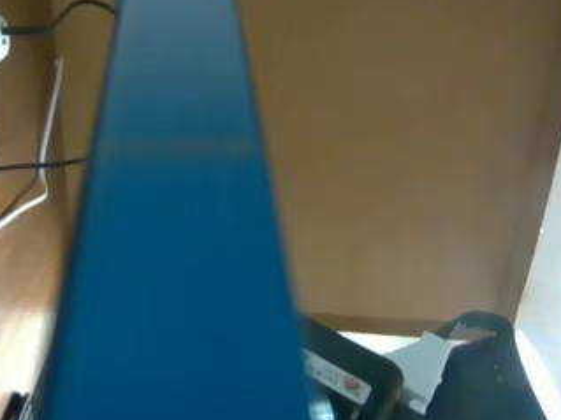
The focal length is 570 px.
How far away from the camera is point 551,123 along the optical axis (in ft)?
3.042

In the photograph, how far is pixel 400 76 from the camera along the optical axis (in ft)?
2.929

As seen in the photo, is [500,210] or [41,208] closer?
[41,208]

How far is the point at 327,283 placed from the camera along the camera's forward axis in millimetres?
1036

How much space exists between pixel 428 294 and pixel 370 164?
0.872 ft

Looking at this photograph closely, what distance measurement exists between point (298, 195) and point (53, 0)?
503 millimetres

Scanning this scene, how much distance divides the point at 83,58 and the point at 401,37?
0.494 meters

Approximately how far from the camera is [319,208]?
97.6cm

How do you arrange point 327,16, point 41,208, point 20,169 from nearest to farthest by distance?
point 20,169, point 41,208, point 327,16

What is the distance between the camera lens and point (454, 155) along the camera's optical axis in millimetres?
945

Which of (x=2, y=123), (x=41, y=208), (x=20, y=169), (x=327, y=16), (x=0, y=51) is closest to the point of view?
(x=0, y=51)

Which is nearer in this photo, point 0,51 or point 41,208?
point 0,51

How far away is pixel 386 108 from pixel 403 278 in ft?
1.001

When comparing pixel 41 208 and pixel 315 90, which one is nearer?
pixel 41 208

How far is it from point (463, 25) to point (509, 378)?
0.714 metres

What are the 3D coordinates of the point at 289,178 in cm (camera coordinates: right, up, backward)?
(1.1, 5.2, -95.2)

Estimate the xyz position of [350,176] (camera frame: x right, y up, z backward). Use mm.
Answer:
(109, 55, -956)

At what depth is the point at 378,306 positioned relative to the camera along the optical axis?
1.056 meters

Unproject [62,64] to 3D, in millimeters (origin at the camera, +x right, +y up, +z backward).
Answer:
(-356, 239, -885)

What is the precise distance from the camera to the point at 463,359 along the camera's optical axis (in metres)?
0.274

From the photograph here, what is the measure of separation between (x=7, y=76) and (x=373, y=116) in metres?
0.541

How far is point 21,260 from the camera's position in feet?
2.373

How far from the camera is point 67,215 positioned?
0.953 metres
